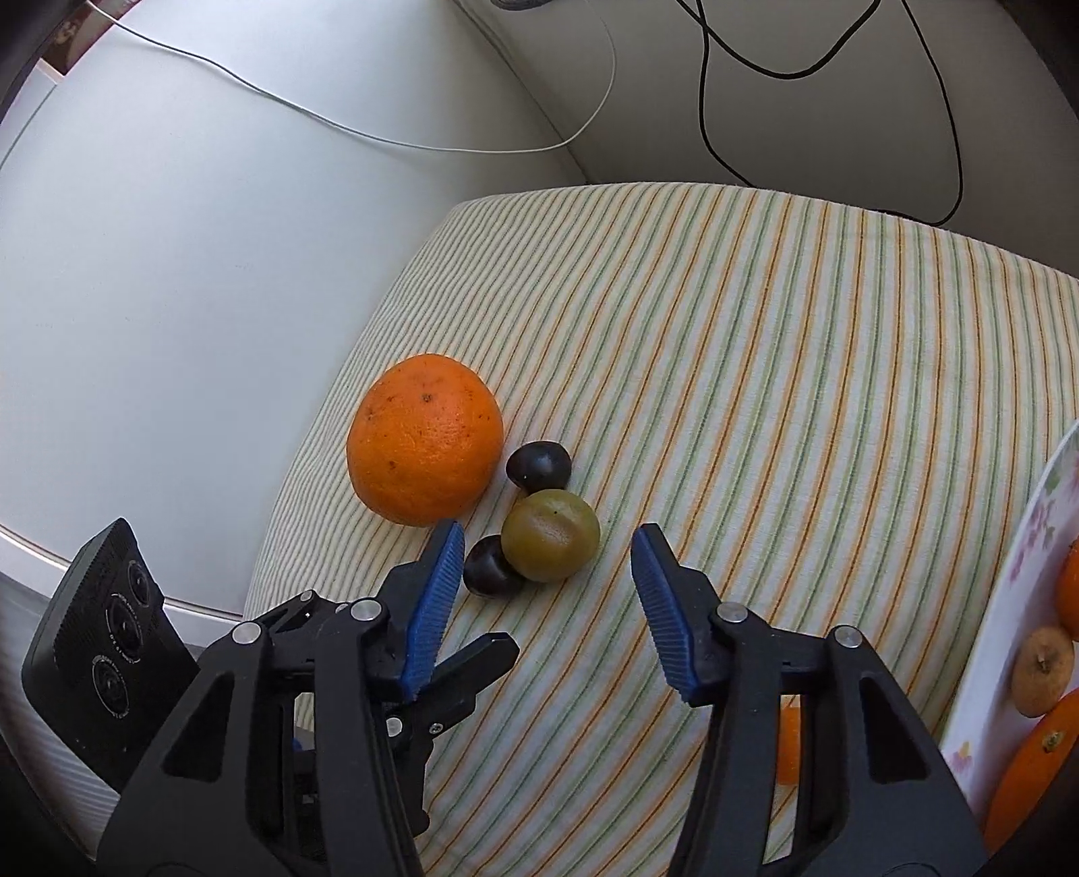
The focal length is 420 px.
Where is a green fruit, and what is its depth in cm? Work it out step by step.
Position in the image: (552, 531)
Endpoints: (510, 564), (588, 506)
Apparent size = sqrt((588 - 510)**2 + (564 - 506)**2) = 97 px
Physical size ~ 3.3 cm
Depth = focal length * physical size / apparent size = 420 * 3.3 / 97 = 14.3 cm
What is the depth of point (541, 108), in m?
0.363
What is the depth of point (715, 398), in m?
0.140
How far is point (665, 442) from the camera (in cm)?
14.4
